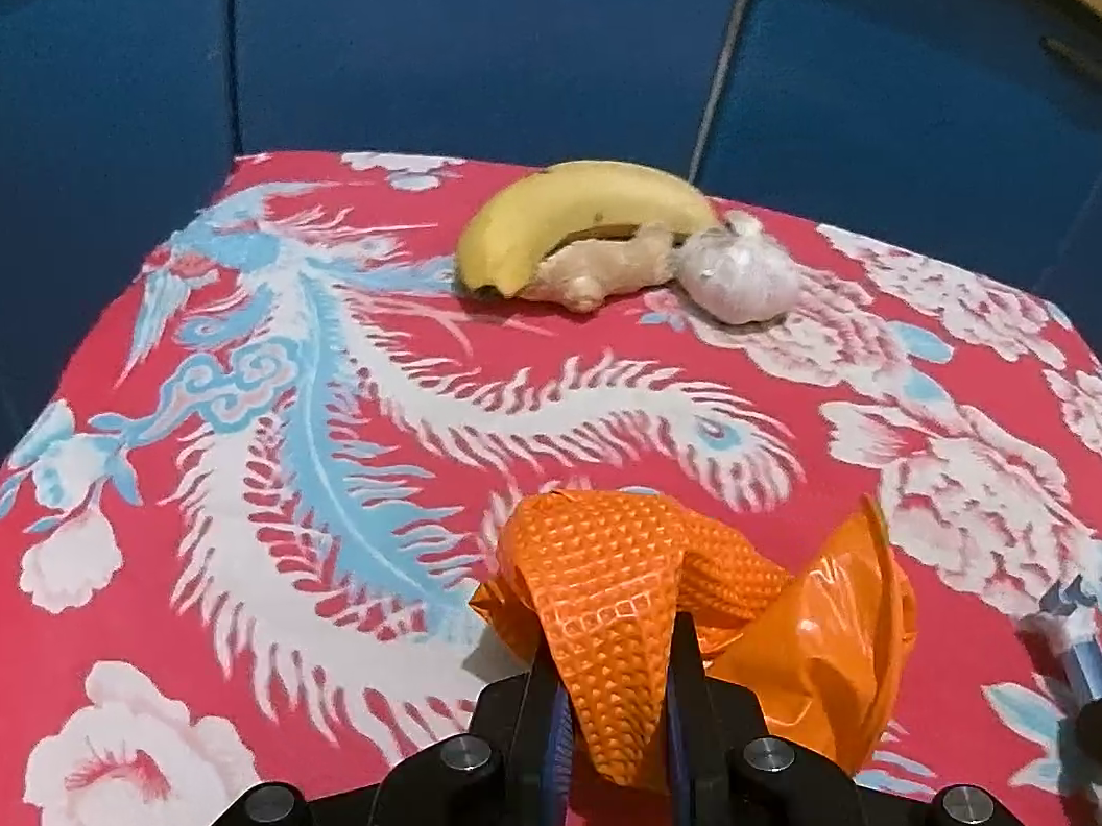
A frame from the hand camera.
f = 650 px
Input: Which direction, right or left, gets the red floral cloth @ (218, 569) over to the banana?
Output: right
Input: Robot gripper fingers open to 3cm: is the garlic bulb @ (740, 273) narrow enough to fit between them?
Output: No.
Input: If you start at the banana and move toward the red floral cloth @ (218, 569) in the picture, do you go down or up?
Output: down
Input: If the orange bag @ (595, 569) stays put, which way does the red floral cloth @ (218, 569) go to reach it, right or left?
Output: right
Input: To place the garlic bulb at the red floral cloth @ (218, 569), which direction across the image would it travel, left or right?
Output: left
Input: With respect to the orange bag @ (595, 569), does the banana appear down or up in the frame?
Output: up
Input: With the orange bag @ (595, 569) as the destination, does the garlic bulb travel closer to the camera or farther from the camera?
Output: closer
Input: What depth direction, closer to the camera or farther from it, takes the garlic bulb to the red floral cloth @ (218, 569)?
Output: closer
